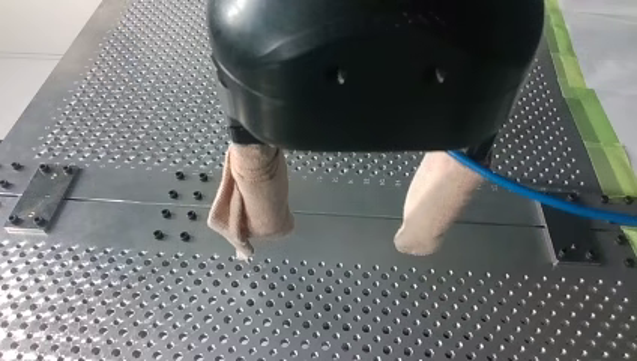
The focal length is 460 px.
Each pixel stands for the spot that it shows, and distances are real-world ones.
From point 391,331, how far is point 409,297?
0.044 metres

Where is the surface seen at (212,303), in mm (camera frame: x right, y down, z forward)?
(-116, 113, 479)

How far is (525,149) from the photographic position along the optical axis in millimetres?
616

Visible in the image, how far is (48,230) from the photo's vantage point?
0.527m

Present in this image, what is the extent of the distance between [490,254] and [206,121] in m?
0.414

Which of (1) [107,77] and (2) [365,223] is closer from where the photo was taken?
(2) [365,223]

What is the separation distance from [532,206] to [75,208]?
550mm

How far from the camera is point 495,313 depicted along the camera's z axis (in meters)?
0.469

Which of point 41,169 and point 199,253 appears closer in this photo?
point 199,253

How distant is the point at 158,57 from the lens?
739 mm

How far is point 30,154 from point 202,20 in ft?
1.212

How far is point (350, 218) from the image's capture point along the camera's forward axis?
543 millimetres

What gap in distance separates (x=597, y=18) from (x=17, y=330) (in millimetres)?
1000

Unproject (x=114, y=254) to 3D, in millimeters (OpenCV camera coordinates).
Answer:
(-231, 67, 508)

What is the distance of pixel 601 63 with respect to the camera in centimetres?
74.7

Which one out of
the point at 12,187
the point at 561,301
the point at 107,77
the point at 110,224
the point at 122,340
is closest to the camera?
the point at 122,340

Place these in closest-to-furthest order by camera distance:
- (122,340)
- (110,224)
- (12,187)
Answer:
(122,340) < (110,224) < (12,187)

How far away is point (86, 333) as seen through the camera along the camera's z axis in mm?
452

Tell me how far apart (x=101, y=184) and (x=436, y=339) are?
43.6cm

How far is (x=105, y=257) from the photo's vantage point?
50.6 cm

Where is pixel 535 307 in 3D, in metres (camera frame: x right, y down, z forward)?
(0.219, 0.117, 0.474)

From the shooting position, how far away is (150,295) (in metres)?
0.478
